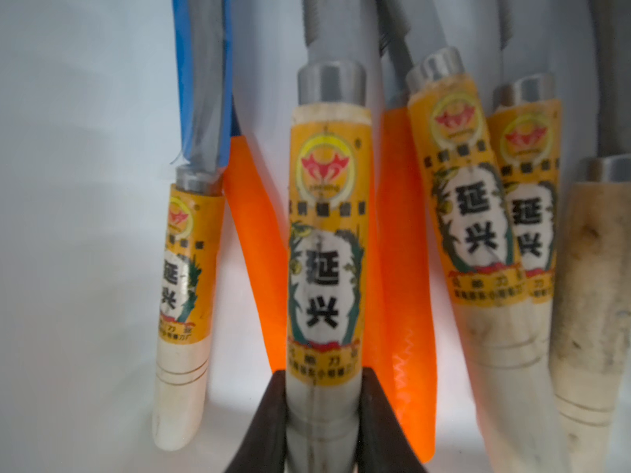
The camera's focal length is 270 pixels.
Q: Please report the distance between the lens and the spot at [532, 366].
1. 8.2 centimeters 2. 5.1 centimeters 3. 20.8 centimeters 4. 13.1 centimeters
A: 1
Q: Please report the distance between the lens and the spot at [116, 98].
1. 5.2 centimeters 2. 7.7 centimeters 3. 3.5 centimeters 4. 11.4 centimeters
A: 4
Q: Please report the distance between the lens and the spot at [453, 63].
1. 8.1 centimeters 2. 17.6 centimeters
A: 1
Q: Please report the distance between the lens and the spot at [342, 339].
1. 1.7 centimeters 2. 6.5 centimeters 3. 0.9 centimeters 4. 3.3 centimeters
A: 2
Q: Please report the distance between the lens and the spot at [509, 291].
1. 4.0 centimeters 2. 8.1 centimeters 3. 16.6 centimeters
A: 2
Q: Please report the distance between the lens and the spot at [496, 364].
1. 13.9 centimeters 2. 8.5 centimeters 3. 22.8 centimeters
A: 2
